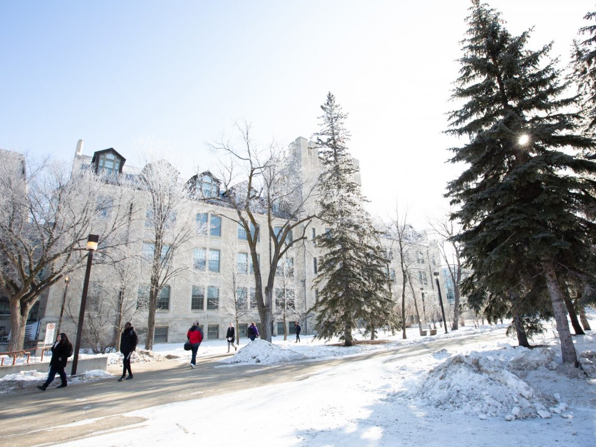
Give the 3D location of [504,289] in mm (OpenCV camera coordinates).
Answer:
(6193, 1969, 9426)

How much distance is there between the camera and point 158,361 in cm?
1625

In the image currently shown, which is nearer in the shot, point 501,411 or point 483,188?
point 501,411

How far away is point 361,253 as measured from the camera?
23.0 meters

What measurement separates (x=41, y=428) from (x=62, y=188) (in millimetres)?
14701

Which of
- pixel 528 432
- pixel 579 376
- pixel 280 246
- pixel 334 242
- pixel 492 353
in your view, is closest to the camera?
pixel 528 432

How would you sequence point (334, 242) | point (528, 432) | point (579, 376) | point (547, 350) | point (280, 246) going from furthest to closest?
point (334, 242)
point (280, 246)
point (547, 350)
point (579, 376)
point (528, 432)

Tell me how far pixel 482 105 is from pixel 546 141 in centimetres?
214

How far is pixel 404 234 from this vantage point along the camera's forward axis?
103 feet

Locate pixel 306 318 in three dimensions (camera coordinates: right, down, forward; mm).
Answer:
(1102, 11374, 38451)

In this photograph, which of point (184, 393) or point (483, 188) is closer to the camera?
point (184, 393)

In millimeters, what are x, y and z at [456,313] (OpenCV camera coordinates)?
(14445, 8214, 28795)

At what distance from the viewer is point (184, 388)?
8.51 metres

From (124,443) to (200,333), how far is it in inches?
317

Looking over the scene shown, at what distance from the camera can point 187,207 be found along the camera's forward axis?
21431mm

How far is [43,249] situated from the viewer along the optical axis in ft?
50.9

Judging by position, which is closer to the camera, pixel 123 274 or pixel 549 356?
pixel 549 356

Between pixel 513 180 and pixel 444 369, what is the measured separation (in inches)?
206

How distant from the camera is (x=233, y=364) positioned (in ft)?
44.4

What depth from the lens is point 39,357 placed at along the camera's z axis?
1607 centimetres

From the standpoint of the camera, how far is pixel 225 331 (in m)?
34.0

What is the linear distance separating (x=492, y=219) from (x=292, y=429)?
7.75 meters

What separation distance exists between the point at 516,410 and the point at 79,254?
64.2 ft
